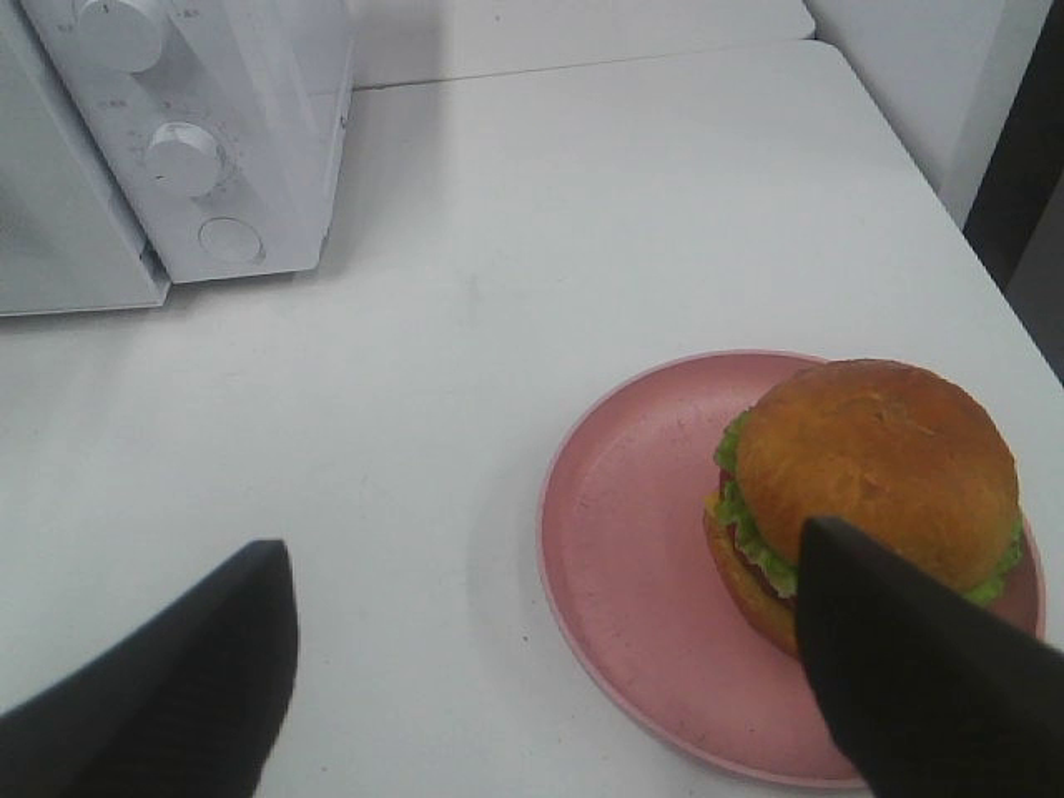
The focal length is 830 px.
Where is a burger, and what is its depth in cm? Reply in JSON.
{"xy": [865, 501], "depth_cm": 26.2}
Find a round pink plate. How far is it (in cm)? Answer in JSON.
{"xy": [632, 551], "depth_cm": 38.3}
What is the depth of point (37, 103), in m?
0.434
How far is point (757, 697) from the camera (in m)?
0.335
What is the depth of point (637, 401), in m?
0.424
